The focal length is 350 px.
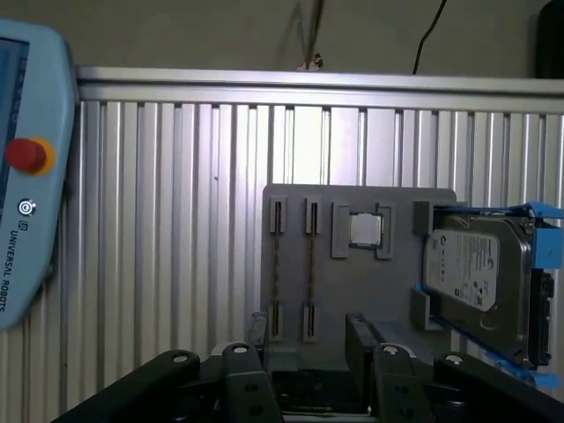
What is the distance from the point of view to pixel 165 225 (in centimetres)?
37.0

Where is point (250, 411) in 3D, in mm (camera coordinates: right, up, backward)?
(-7, -44, -77)

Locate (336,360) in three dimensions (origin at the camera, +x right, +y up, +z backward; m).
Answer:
(0.057, -0.155, -0.370)

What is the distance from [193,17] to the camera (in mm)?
1013

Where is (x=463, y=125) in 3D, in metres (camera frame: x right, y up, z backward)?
(0.196, 0.097, -0.374)

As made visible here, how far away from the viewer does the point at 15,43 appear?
33.0 cm

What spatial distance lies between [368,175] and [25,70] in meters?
0.35

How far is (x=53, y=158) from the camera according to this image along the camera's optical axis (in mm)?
329

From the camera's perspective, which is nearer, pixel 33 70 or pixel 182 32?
pixel 33 70

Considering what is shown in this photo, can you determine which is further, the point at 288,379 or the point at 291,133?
the point at 291,133

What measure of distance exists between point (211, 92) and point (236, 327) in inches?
9.89

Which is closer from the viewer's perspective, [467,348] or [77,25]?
[467,348]

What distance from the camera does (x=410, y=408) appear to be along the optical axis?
0.248 feet

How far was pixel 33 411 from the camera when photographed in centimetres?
37.1

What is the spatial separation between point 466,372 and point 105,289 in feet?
1.20

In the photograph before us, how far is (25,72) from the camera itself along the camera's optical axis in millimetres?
329

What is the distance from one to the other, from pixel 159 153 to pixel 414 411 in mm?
352

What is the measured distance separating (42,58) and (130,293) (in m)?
0.25

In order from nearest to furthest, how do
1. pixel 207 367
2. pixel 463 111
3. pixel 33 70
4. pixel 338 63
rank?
1. pixel 207 367
2. pixel 33 70
3. pixel 463 111
4. pixel 338 63

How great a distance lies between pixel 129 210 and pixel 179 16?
0.88 meters

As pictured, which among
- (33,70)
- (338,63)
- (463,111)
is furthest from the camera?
(338,63)

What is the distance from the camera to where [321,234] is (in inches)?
14.36

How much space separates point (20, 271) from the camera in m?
0.33
